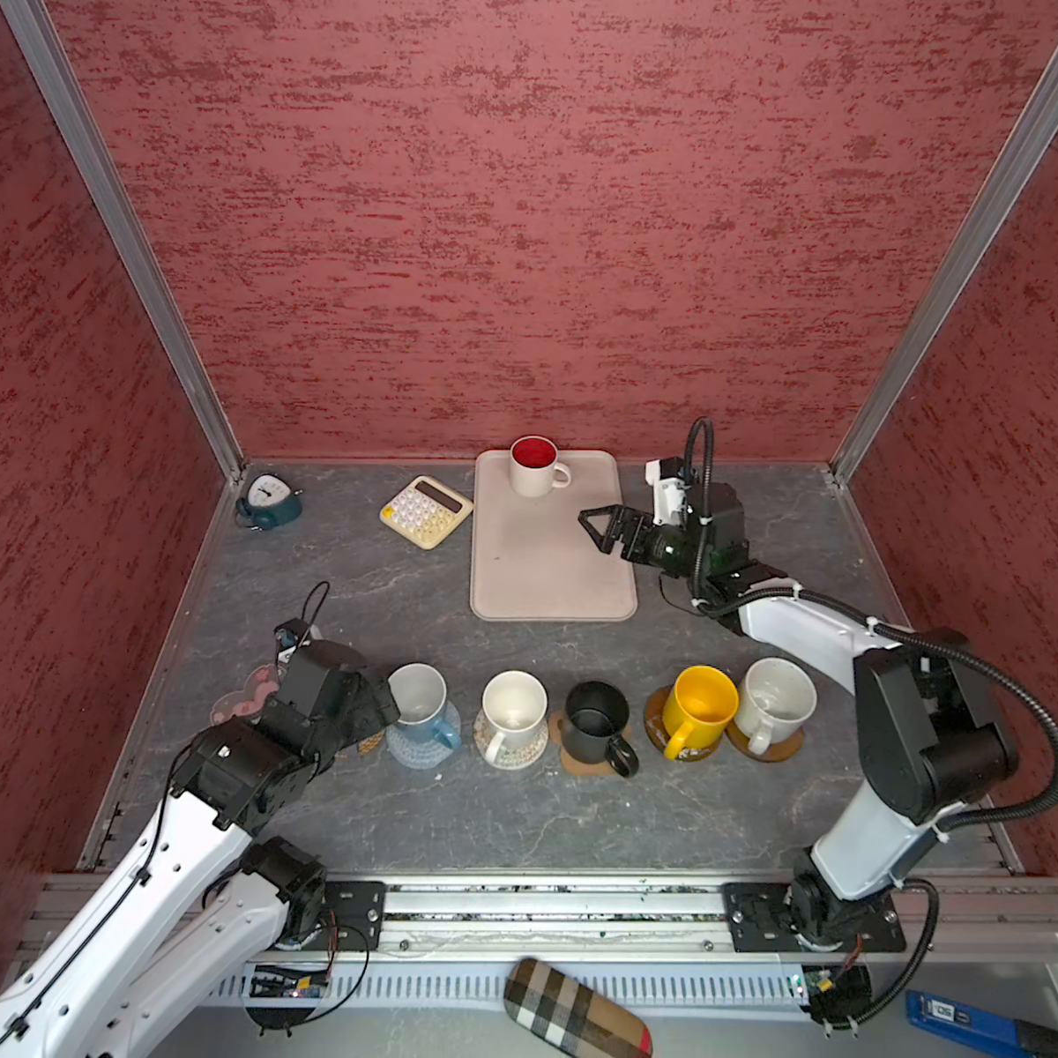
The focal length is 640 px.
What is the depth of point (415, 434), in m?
1.223
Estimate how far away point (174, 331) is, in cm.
102.4
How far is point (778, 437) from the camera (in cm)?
121.7
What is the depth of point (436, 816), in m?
0.836
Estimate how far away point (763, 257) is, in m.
0.938
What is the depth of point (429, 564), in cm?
109.4
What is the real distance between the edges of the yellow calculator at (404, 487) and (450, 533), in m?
0.127
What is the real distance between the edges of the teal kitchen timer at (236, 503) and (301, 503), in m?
0.109
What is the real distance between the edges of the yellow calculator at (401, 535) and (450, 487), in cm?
12.7
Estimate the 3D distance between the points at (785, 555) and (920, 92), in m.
0.670
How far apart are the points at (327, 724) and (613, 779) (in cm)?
44.5
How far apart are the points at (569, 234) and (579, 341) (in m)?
0.183
